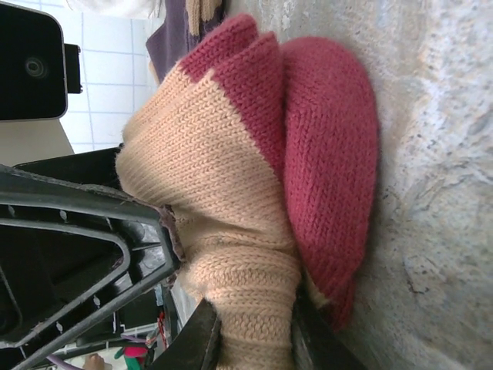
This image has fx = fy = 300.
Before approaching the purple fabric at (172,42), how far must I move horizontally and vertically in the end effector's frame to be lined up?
2.3 in to the left / 2.8 in up.
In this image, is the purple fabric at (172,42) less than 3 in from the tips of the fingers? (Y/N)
N.
